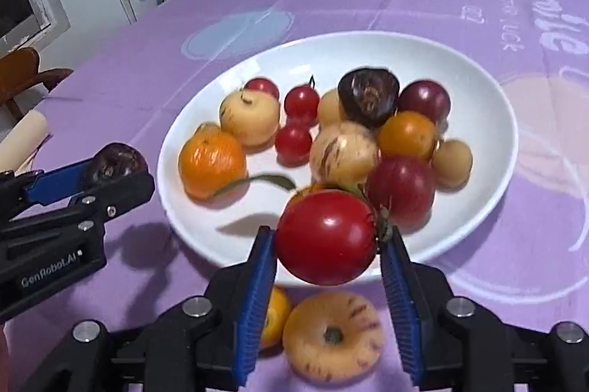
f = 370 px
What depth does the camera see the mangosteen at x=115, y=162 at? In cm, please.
19.0cm
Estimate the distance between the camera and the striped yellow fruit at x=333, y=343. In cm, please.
14.9cm
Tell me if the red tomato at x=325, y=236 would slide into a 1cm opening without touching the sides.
nope
